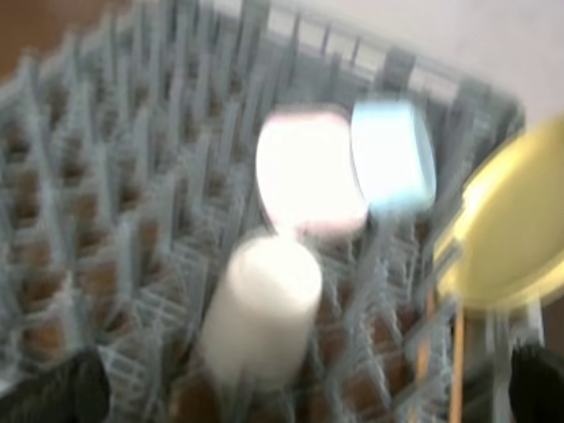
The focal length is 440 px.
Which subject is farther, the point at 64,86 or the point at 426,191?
the point at 64,86

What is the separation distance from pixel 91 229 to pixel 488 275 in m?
0.328

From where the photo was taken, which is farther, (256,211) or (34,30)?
(34,30)

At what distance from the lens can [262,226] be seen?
397 mm

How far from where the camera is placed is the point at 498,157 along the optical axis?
408mm

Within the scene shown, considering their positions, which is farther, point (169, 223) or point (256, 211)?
point (256, 211)

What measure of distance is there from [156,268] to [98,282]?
4.4 centimetres

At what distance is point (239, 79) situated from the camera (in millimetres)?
557

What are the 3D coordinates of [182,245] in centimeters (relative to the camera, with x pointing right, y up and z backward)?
(-8.2, -2.8, -37.0)

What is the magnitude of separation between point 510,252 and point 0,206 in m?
0.385

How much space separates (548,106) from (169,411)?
62.9cm

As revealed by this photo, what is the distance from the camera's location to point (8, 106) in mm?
418

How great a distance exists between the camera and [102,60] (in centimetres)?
51.3

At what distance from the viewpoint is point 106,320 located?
31.9 centimetres

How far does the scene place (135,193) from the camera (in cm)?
40.5

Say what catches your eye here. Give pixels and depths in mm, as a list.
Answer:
- cup (260,308): 238 mm

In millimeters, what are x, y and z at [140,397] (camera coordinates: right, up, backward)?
(-90, -119, -285)

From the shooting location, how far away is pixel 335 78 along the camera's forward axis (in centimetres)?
54.6
